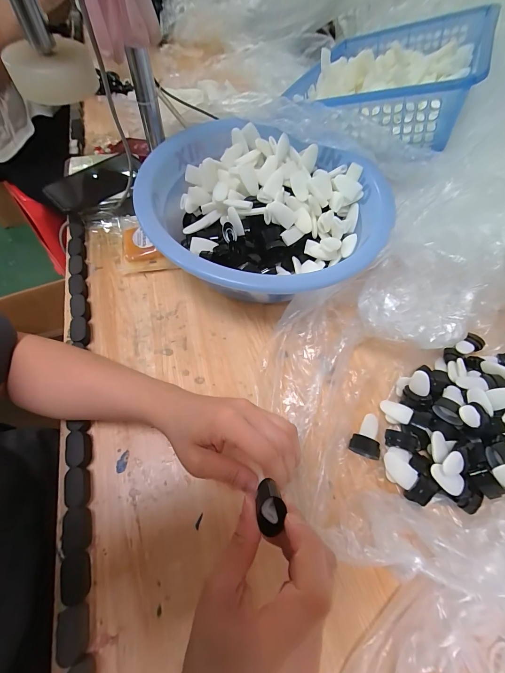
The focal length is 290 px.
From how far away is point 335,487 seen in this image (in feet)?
1.047

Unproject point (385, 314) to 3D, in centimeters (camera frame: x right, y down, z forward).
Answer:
(16.6, -2.7, 35.7)

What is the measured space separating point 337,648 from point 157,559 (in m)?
0.181

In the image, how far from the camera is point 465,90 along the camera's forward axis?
0.377 meters

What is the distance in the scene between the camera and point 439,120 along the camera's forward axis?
41.1 centimetres

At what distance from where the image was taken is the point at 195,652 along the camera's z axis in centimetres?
16.5

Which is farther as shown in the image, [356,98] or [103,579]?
[356,98]

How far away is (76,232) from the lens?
1.492 ft

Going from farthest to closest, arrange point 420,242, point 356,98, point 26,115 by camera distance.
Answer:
point 26,115 → point 356,98 → point 420,242

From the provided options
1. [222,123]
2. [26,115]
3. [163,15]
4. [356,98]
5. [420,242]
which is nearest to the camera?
[420,242]

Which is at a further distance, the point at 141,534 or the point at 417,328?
the point at 417,328

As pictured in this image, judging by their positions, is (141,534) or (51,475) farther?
(51,475)

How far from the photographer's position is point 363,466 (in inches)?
12.89

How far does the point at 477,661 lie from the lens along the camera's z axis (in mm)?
250

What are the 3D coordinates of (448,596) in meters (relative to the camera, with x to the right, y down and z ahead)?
(0.171, 0.226, 0.250)

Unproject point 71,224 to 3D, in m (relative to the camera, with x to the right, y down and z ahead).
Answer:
(-0.287, -0.178, 0.456)

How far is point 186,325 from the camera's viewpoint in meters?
0.407

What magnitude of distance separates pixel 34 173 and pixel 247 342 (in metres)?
0.734

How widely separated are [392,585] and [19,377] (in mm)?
414

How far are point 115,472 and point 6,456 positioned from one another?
11.1cm

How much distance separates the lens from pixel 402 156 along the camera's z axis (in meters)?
0.419

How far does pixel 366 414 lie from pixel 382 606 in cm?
17.8

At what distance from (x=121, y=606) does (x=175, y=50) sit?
4.347 feet
